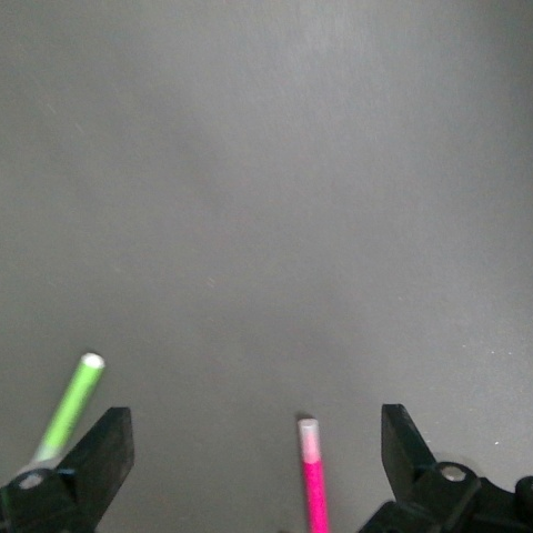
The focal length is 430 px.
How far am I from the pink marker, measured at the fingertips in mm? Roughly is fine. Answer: 225 mm
